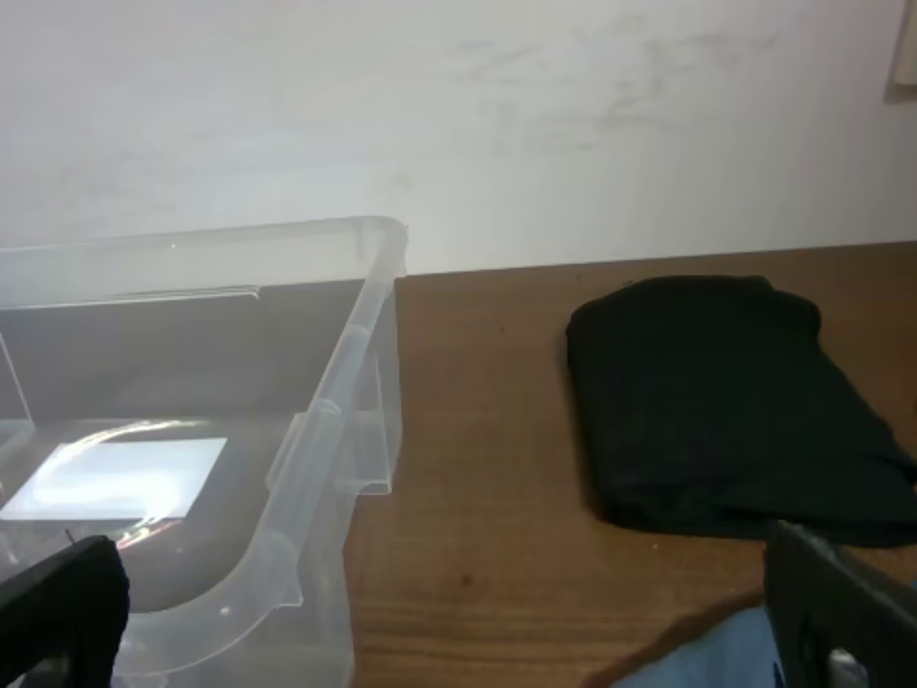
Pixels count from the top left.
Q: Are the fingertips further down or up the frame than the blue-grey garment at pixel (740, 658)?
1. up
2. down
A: 1
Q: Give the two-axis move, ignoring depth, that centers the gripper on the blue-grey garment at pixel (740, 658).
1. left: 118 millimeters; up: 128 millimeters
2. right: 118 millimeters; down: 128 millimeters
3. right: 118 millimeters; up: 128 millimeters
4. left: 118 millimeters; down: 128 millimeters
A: 2
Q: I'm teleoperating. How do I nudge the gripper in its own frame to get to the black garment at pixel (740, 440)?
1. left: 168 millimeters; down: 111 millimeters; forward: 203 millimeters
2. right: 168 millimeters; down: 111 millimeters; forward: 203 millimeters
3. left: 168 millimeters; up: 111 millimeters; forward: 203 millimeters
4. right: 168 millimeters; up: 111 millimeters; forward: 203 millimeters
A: 2
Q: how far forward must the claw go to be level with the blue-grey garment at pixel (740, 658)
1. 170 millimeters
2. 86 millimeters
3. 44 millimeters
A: 2
